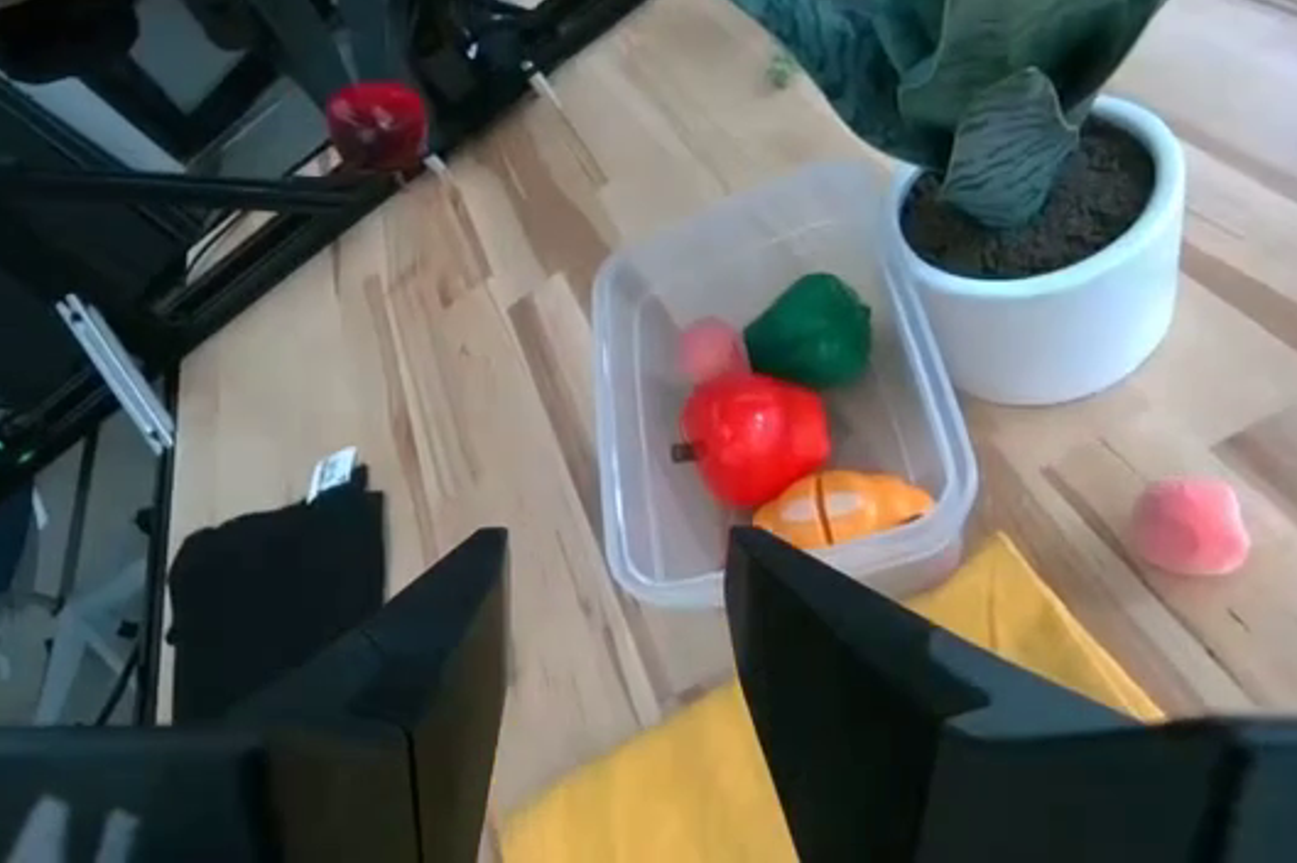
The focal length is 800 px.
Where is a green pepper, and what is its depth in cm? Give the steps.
Pixel: (807, 337)
Endpoints: (746, 329), (869, 329)
Size in pixels = 869 − 746 = 123 px
Physical size ≈ 5.2 cm
Depth = focal length × physical size ÷ size in pixels = 800 × 5.2 ÷ 123 = 33.8 cm
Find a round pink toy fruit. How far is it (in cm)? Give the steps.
Pixel: (1187, 528)
Endpoints: (1190, 481), (1190, 574)
Size in pixels = 574 − 481 = 93 px
Physical size ≈ 3.0 cm
Depth = focal length × physical size ÷ size in pixels = 800 × 3.0 ÷ 93 = 25.8 cm
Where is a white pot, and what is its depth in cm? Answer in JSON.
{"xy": [1053, 334], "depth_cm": 27.6}
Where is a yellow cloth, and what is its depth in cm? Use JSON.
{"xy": [670, 802], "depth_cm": 29.8}
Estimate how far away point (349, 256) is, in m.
0.667
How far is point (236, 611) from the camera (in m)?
0.473
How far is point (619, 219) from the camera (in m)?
0.507
